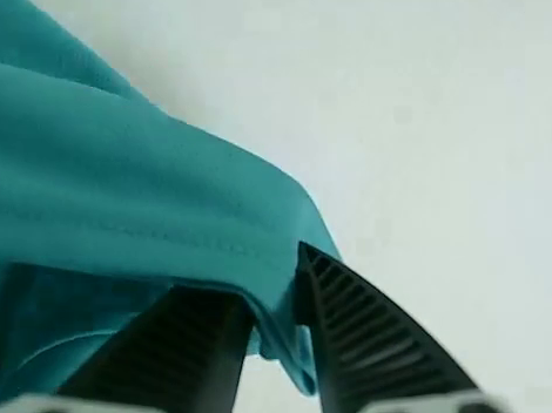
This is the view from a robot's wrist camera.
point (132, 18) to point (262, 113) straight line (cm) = 6
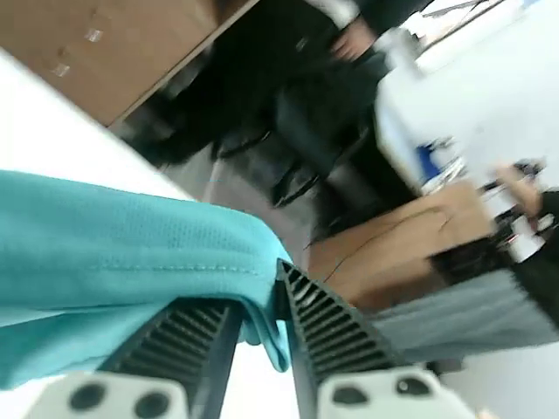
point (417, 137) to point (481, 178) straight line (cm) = 52
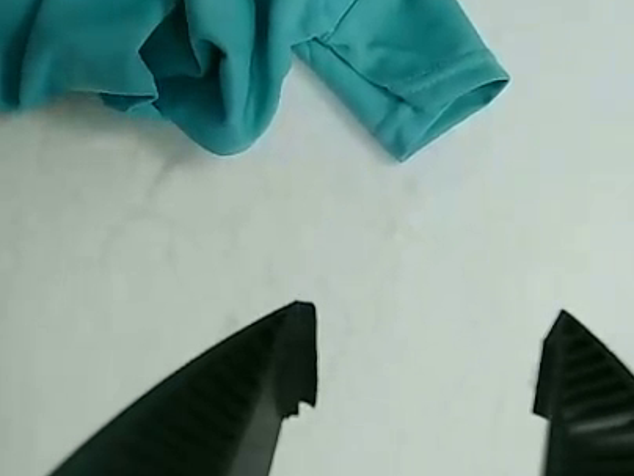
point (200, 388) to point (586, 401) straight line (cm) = 6
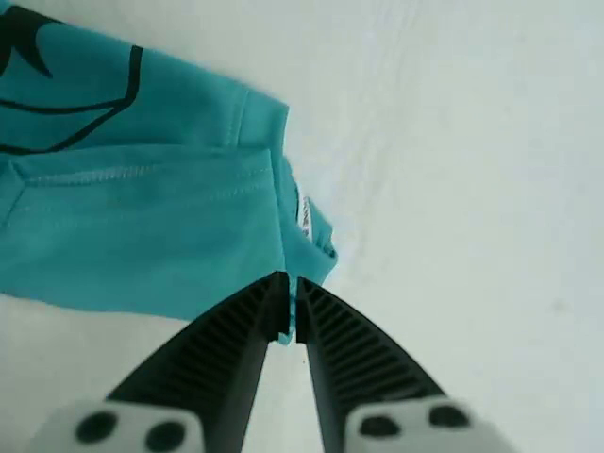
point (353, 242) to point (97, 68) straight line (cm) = 14
